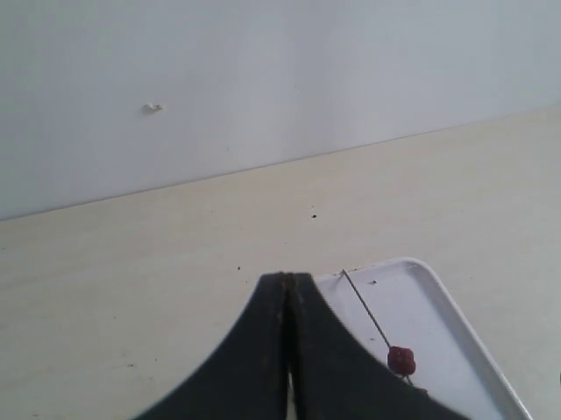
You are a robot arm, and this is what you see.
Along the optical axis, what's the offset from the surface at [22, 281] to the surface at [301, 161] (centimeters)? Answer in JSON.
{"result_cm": 17.0}
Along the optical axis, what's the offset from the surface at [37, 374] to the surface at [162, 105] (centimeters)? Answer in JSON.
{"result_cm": 9.5}
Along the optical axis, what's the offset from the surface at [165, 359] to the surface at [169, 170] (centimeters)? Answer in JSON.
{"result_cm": 14.6}
